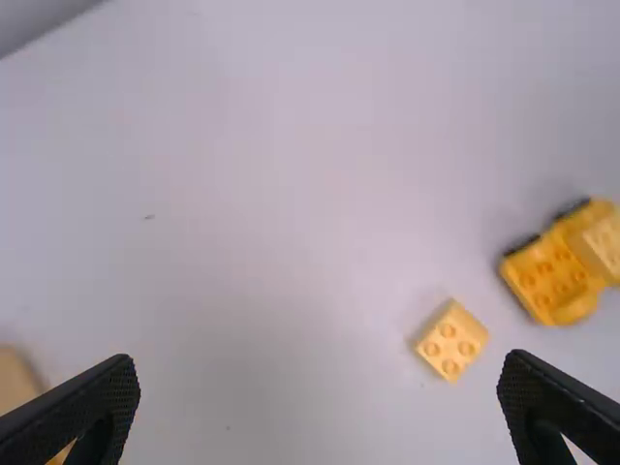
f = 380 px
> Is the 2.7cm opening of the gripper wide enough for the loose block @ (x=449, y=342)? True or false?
False.
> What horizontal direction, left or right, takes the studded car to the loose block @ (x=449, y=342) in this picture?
left
